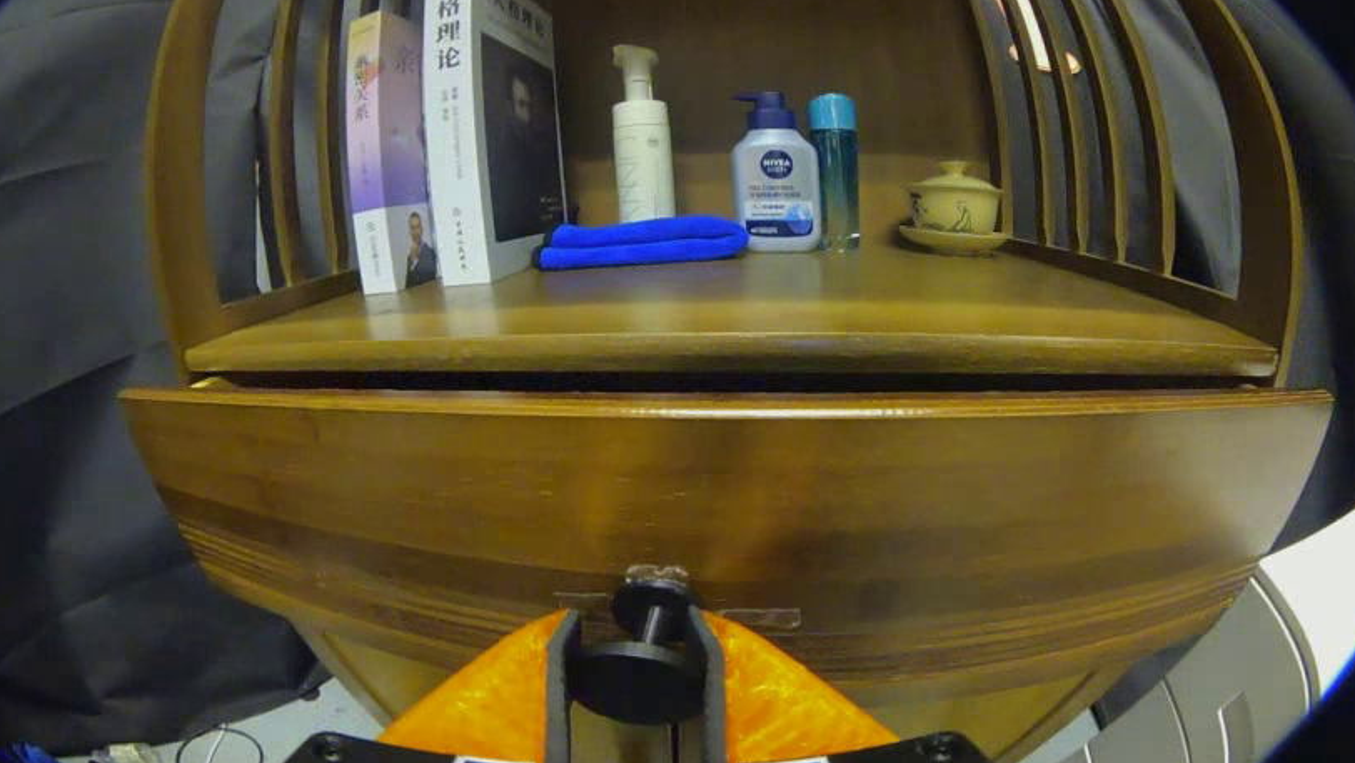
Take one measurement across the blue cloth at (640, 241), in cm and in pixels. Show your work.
Physical size ~ 13.3 cm
Opposite edges: (540, 249), (746, 234)
Apparent size = sqrt((746 - 540)**2 + (249 - 234)**2) = 207 px
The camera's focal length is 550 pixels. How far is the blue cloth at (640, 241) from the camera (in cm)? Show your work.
Distance = focal length * physical size / apparent size = 550 * 13.3 / 207 = 35.3 cm
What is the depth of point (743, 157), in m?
0.346
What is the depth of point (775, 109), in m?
0.328
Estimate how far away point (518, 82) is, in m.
0.324
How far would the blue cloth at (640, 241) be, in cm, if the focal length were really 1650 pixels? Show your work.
Distance = focal length * physical size / apparent size = 1650 * 13.3 / 207 = 106.0 cm
